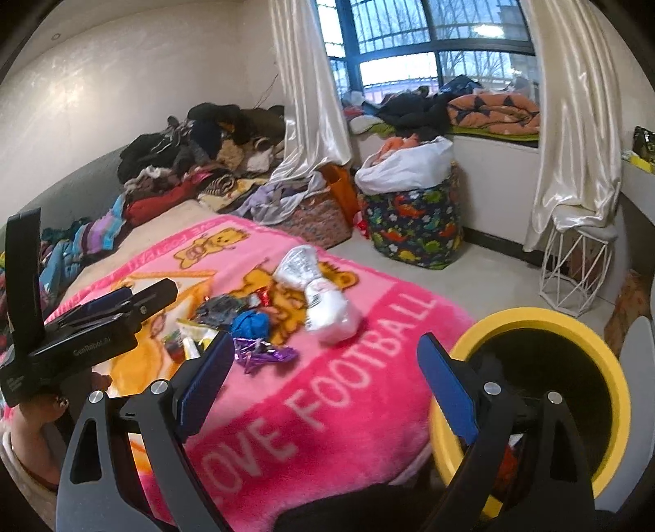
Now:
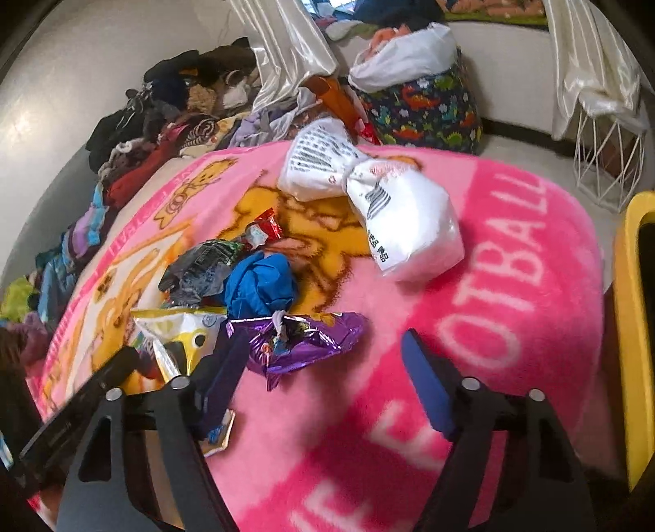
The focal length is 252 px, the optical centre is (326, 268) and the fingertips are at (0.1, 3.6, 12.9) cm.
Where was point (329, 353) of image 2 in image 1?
[277, 361]
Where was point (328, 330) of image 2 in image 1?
[279, 351]
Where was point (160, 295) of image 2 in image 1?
[185, 315]
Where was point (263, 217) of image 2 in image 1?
[260, 290]
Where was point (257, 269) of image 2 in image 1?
[252, 318]
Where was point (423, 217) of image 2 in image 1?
[330, 314]
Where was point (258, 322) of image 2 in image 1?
[247, 341]
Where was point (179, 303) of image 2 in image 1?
[206, 323]
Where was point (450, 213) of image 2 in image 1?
[348, 314]
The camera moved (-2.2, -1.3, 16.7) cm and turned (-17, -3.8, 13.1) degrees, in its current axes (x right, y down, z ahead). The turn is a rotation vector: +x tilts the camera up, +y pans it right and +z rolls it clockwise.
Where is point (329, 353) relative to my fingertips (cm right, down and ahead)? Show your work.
In image 1: (277, 361)
Lens distortion: too large to triangulate
Depth ≈ 12.3 cm
Right of the camera ≈ 0.2 cm
Down from the camera ≈ 4.3 cm
From the fingertips = (right, down, depth) - fingertips = (0.2, 4.3, 12.3) - (0.1, 3.6, 12.9) = (0.1, 0.7, -0.6) cm
Between the fingers? yes
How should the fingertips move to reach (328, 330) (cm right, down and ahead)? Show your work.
In image 1: (279, 351)
Lens distortion: too large to triangulate
Depth ≈ 12.8 cm
Right of the camera = (x - centre x) × depth / focal length = (328 - 326) × 12.8 / 252 = 0.1 cm
Down from the camera = (y - centre y) × depth / focal length = (330 - 268) × 12.8 / 252 = 3.1 cm
From the fingertips = (right, down, depth) - fingertips = (0.1, 3.1, 12.8) - (0.1, 3.6, 12.9) = (0.0, -0.5, -0.1) cm
Between the fingers? yes
